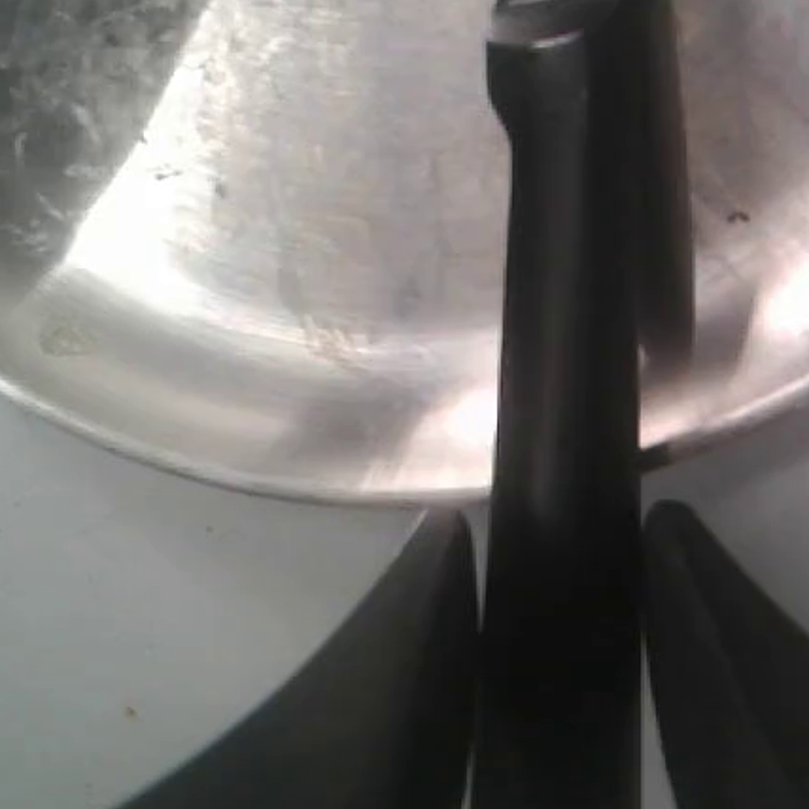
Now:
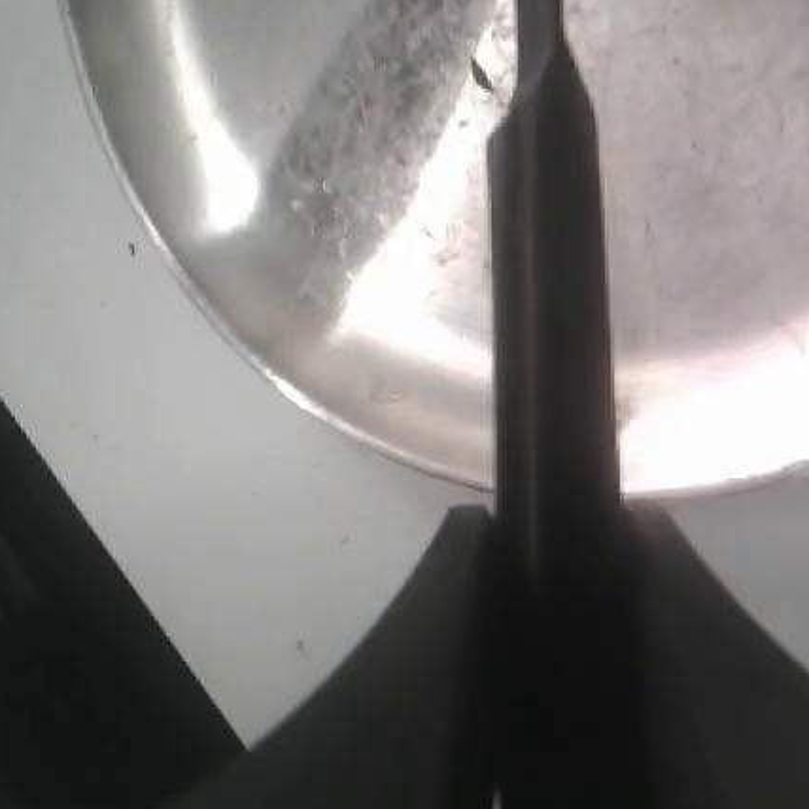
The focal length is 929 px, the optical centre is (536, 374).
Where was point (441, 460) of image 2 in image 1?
[138, 436]
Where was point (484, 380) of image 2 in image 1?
[207, 338]
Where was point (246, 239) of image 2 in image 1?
out of view
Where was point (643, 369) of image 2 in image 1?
[417, 337]
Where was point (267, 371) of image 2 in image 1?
out of view
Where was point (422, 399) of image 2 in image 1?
[119, 356]
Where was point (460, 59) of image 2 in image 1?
out of view
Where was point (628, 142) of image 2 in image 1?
[416, 58]
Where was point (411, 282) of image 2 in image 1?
[114, 201]
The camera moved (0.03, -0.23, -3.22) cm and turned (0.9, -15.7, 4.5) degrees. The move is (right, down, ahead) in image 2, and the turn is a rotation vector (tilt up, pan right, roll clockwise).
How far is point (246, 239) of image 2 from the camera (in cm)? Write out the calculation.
Match in image 1: out of view, so can't triangulate
Depth ≈ 21.1 cm
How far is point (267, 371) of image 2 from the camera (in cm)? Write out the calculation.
Match in image 1: out of view, so can't triangulate
Depth ≈ 20.9 cm
